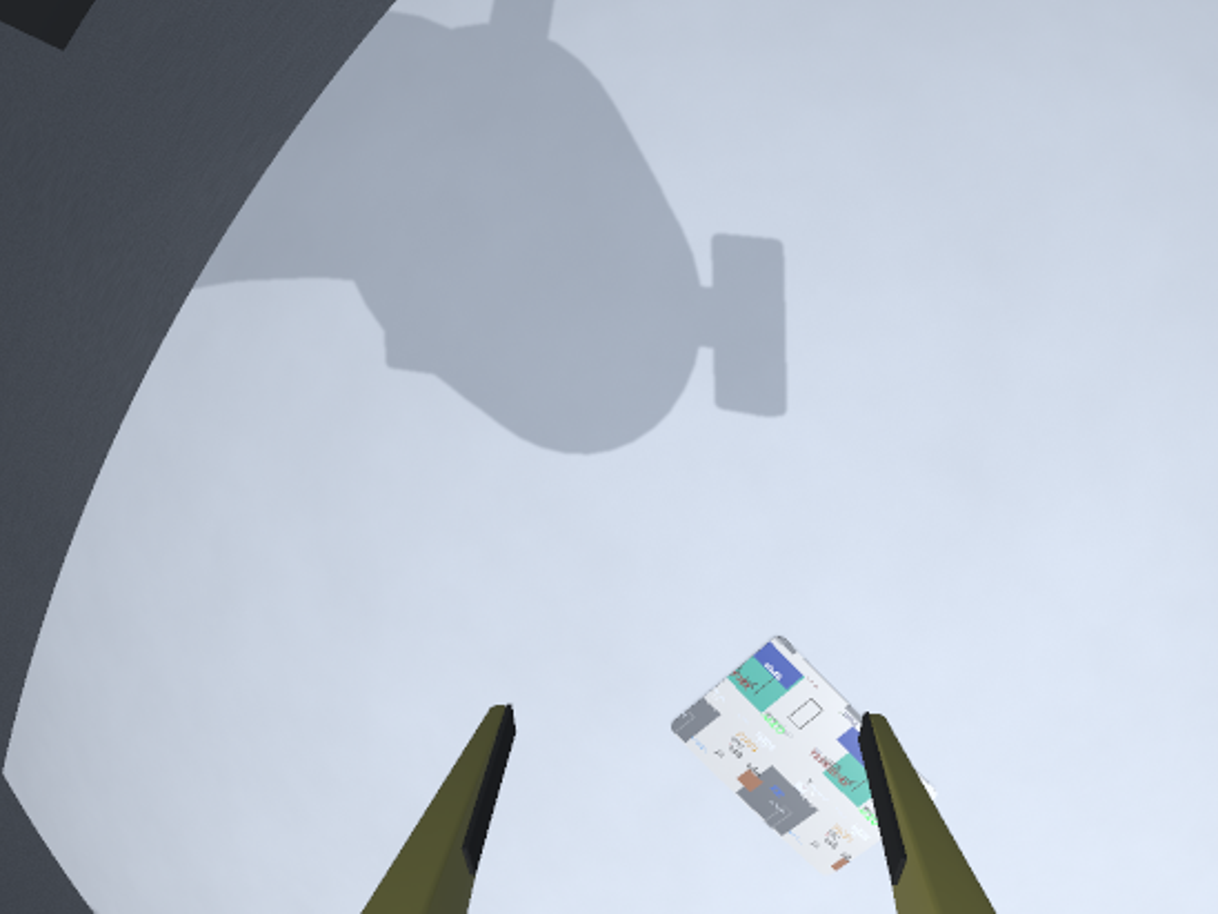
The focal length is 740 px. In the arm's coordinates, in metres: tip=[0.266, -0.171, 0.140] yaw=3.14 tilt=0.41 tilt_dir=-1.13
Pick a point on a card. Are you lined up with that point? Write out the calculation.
Card: pixel (787, 754)
Spot straight below the gripper: (755, 591)
Error right in the image ≈ 0.014 m
Error up in the image ≈ -0.060 m
Image right, in the arm's axes = (cos(yaw), sin(yaw)) = (cos(3.14), sin(3.14)) = (-1.000, 0.002)
Image up, in the arm's axes = (-sin(yaw), cos(yaw)) = (-0.002, -1.000)
Move = error right × image right + error up × image up = 0.014 × (-1.000, 0.002) + (-0.060) × (-0.002, -1.000) = (-0.014, 0.060) m
Target = tip + move = (0.266, -0.171) + (-0.014, 0.060) = (0.252, -0.111) m
Length of the move = √((-0.014)² + 0.060²) = 0.062 m
Lined up (within 0.02 m)? 0.062 ≥ 0.02, so no
